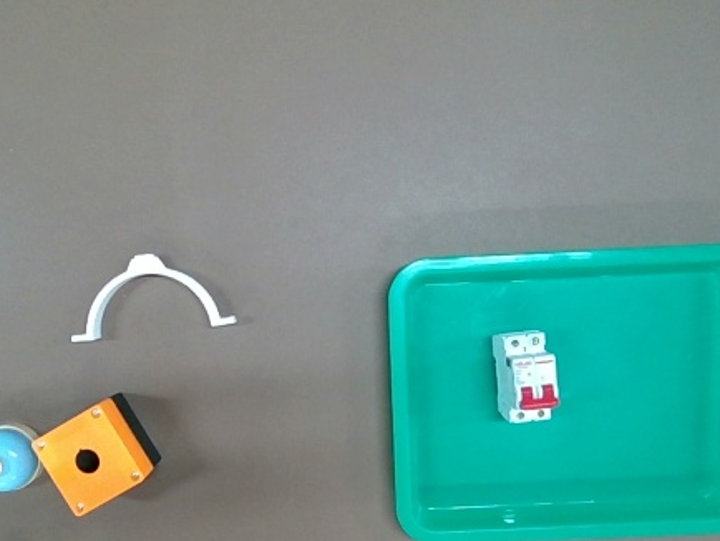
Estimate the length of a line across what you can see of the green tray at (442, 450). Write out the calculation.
True size: about 26.2 cm
Edge pixels: (575, 251), (587, 538)
Size in the image = sqrt((587 - 575)^2 + (538 - 251)^2) = 287 px
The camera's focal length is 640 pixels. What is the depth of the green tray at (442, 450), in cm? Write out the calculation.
Depth = focal length * true size / size in the image = 640 * 26.2 / 287 = 58.4 cm
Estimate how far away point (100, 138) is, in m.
0.58
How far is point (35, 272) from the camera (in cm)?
60.0
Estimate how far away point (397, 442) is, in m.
0.58
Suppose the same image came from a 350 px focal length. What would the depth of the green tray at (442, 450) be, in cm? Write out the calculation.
Depth = focal length * true size / size in the image = 350 * 26.2 / 287 = 32.0 cm
